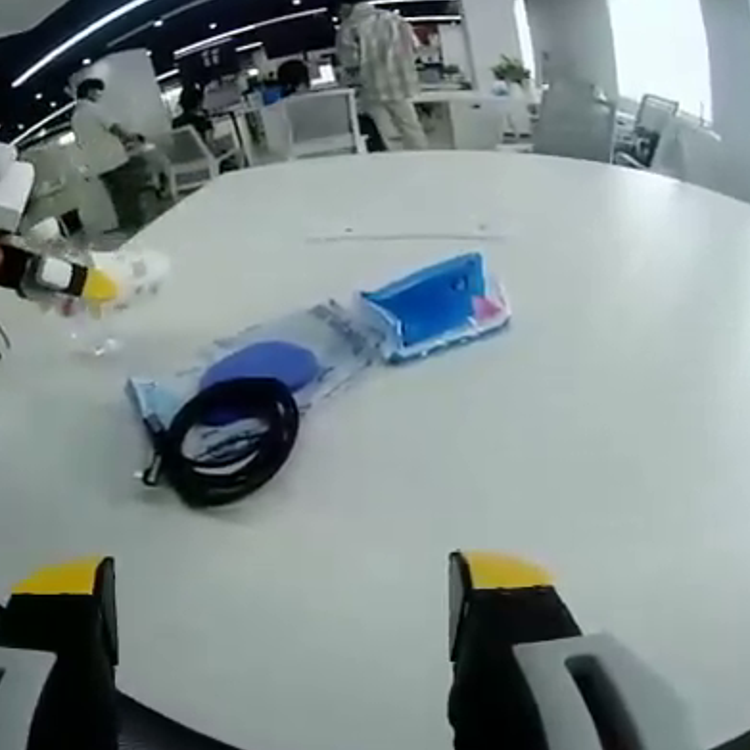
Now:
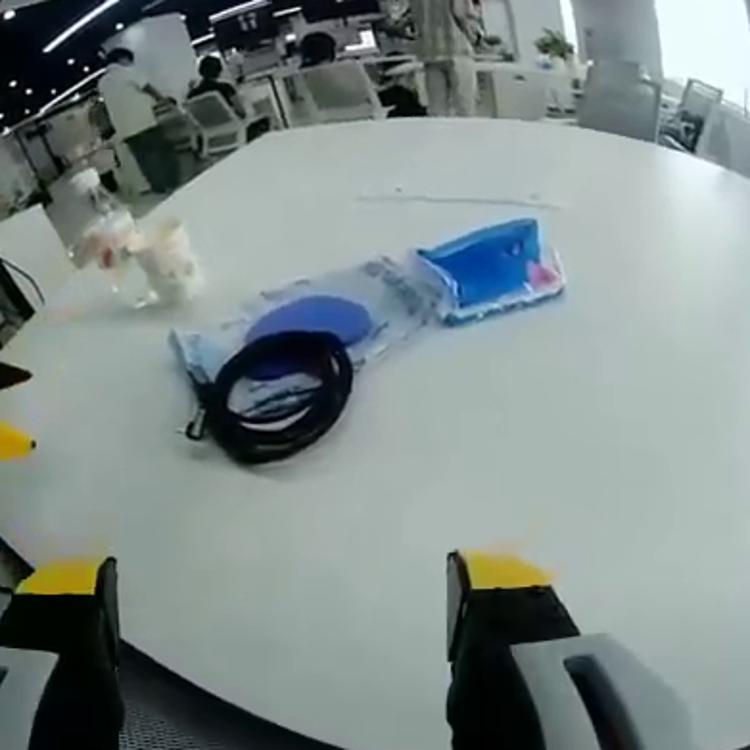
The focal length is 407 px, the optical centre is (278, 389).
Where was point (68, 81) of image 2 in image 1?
[35, 116]
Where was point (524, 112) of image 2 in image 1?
[480, 140]
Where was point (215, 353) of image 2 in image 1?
[170, 401]
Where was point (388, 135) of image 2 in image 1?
[337, 174]
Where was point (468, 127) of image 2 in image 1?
[416, 162]
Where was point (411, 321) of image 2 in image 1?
[356, 362]
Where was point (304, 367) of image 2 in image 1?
[253, 412]
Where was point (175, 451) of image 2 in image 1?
[133, 497]
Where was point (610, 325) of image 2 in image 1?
[556, 352]
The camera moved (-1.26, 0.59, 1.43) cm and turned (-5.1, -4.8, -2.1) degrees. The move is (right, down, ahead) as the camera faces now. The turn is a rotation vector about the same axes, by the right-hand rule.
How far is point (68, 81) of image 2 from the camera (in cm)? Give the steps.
Same point in image 1: (35, 116)
Lens distortion: too large to triangulate
Depth ≈ 388.3 cm
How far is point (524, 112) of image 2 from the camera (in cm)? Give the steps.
Same point in image 1: (480, 140)
Lens distortion: too large to triangulate
Depth ≈ 189.6 cm
